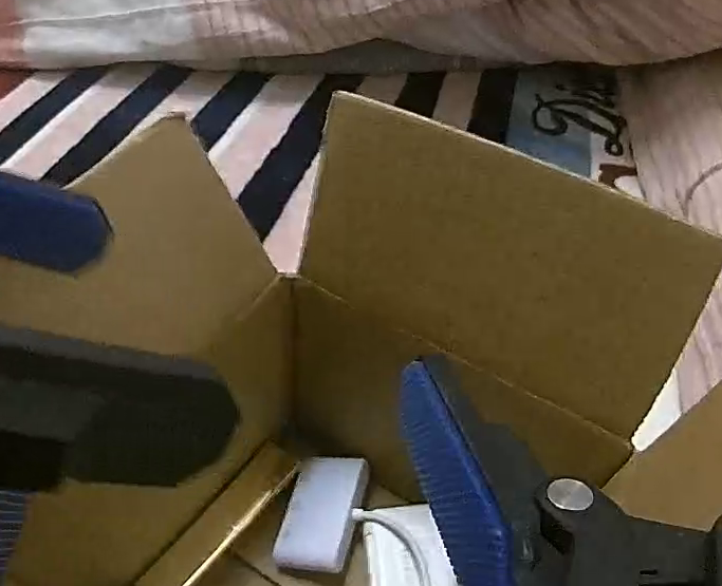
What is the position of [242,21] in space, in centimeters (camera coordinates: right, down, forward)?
(-8.6, -20.6, 45.9)

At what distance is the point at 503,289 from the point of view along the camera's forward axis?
19.7cm

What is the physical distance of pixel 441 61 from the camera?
54.2 cm

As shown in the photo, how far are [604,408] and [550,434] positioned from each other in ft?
0.073

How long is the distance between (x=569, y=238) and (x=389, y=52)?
38.9 centimetres

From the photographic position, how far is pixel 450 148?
18.9cm

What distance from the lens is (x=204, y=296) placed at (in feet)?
0.662

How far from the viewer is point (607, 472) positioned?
0.659 feet

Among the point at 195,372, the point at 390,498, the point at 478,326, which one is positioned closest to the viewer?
the point at 195,372

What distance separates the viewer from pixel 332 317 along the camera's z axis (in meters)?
0.232

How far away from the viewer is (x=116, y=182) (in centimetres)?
17.4

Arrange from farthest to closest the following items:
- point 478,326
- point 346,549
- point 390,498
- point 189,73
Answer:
point 189,73
point 390,498
point 346,549
point 478,326

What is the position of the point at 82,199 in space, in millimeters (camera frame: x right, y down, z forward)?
(-61, -20, 133)

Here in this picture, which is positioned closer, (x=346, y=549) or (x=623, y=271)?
(x=623, y=271)

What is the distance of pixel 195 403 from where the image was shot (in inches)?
3.23

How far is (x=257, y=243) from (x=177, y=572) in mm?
132

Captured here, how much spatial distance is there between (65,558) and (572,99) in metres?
0.506

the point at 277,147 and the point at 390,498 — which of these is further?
the point at 277,147

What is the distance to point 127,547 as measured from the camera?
0.689 ft

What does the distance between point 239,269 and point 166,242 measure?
0.031 m

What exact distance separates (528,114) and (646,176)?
0.117m

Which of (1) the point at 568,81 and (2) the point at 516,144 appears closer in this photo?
(2) the point at 516,144

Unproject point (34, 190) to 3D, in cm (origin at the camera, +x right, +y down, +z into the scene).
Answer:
(-6.9, -2.1, 12.6)
